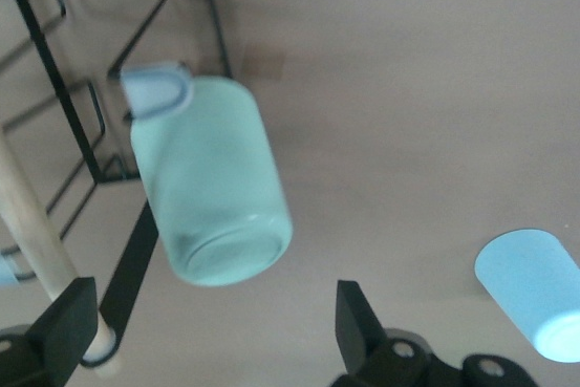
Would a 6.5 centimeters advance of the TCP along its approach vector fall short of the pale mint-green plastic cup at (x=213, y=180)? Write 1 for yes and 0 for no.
0
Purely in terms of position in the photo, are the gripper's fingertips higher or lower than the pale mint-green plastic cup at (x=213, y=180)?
lower
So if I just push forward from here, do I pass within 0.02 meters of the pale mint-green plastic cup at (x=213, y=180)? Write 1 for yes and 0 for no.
0
